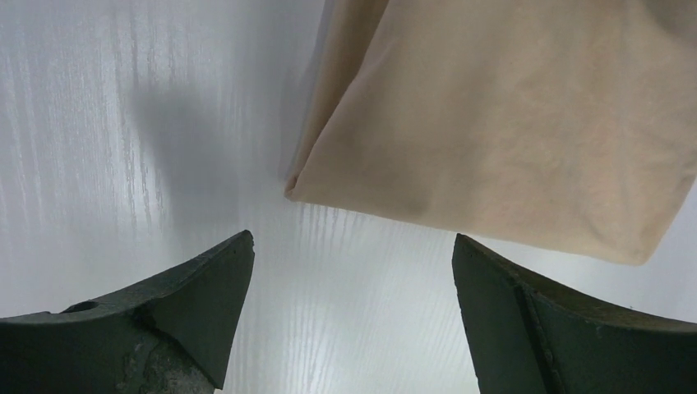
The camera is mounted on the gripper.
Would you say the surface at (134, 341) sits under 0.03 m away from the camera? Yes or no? no
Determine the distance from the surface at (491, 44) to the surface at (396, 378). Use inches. approx. 8.4 in
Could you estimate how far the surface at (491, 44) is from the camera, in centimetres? approx. 14.8 cm
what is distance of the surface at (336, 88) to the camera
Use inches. approx. 6.0 in
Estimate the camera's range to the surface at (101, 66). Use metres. approx. 0.125 m
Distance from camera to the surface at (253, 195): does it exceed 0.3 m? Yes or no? no
